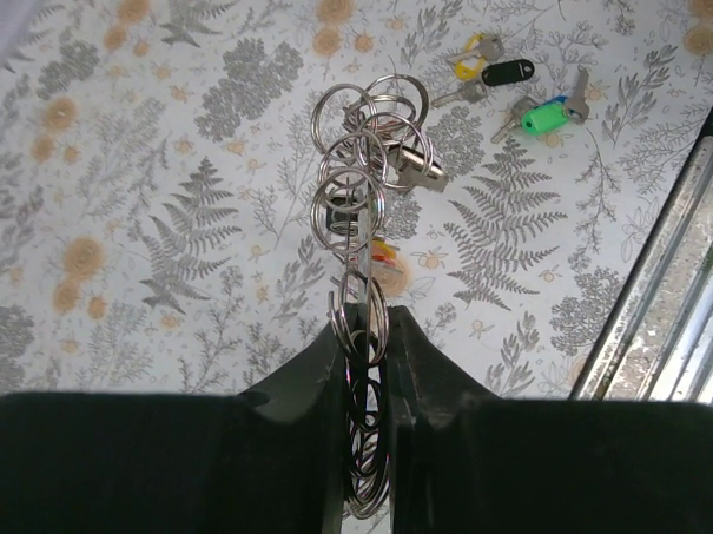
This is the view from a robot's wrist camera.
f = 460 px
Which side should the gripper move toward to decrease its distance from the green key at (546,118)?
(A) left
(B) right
B
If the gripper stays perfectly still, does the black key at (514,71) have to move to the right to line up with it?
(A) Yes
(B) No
B
